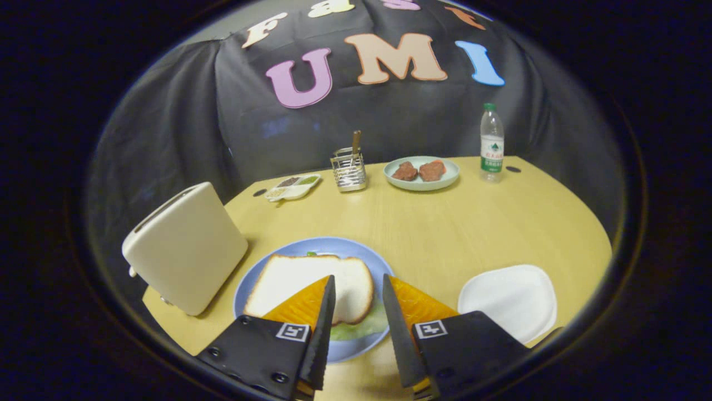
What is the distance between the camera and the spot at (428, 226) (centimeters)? 29.2
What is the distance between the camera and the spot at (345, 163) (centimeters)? 44.9
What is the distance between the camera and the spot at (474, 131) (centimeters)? 59.4
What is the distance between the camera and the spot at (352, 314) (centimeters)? 14.8
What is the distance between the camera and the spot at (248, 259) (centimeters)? 29.0
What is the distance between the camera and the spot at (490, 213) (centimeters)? 27.9
